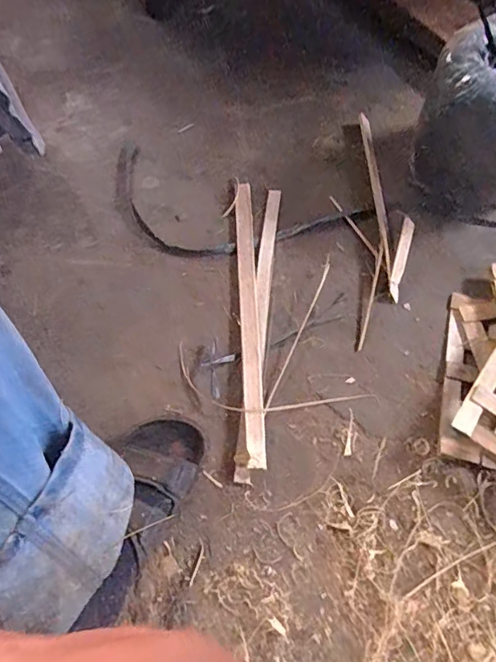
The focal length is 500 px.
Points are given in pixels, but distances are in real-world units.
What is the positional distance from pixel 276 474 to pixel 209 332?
19.9 cm

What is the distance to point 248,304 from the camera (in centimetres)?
66.9

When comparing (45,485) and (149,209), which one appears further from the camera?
(149,209)

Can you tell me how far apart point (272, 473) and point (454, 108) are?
1.621 feet

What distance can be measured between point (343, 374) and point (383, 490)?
0.14m

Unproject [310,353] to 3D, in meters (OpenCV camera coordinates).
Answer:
(0.080, 0.028, 0.644)

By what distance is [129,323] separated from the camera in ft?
2.24

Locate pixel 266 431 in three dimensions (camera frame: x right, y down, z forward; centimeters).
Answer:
(2.3, 12.2, 60.2)

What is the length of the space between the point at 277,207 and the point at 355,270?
15.0cm

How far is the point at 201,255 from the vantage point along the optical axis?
71.3cm

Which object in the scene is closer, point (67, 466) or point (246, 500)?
point (67, 466)

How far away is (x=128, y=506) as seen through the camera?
0.46 m

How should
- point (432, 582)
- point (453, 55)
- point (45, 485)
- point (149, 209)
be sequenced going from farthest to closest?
point (149, 209), point (453, 55), point (432, 582), point (45, 485)

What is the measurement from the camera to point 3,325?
1.158ft

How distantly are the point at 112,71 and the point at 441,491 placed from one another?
2.514 feet

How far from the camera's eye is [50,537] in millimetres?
379

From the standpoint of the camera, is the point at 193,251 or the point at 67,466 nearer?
the point at 67,466

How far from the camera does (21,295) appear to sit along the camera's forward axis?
0.69 meters

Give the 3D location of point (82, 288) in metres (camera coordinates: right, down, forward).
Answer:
(-0.235, -0.061, 0.707)

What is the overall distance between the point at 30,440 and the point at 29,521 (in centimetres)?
5.9

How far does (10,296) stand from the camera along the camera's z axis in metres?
0.68

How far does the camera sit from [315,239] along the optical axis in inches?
27.72

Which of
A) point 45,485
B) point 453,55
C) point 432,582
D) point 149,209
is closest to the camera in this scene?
point 45,485
